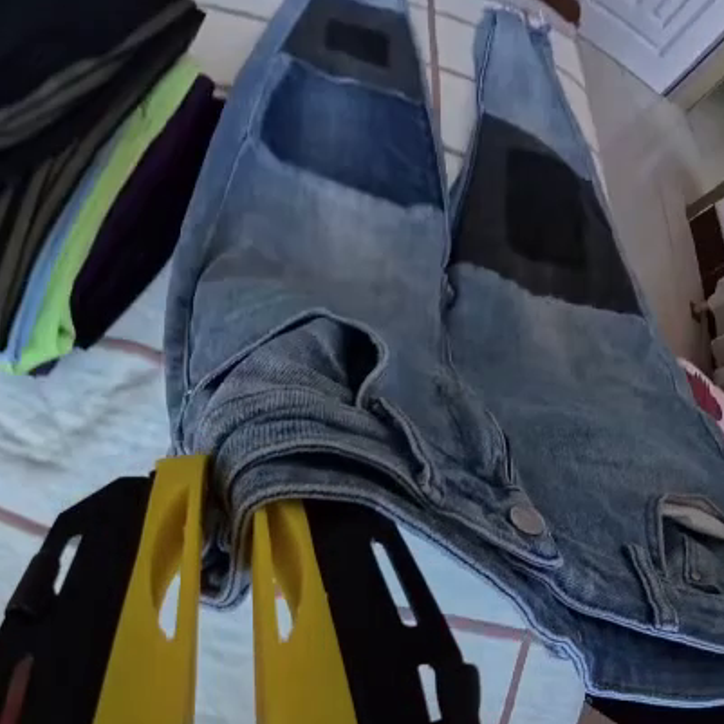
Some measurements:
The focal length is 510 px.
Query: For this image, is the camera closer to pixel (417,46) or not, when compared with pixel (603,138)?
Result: yes
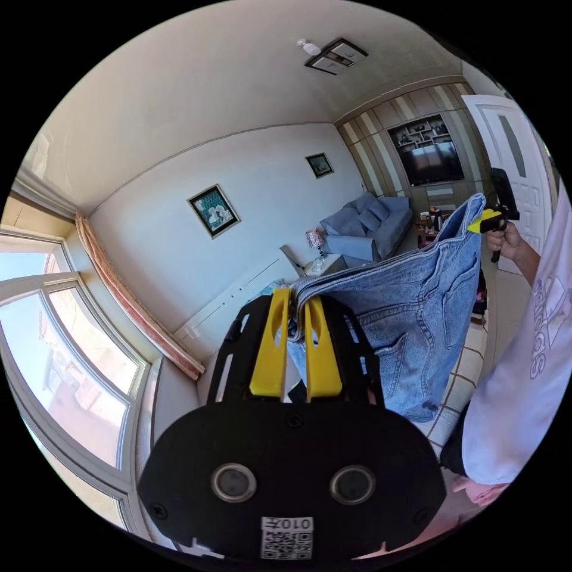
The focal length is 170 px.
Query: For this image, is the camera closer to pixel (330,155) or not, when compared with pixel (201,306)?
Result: no
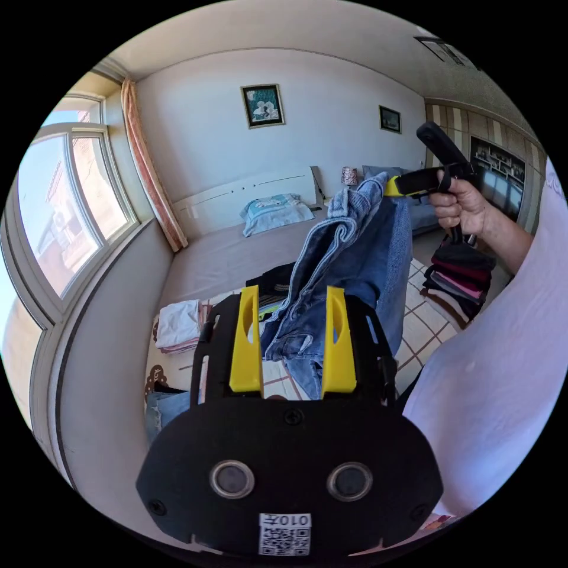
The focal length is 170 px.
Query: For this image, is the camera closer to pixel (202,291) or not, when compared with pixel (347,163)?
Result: yes
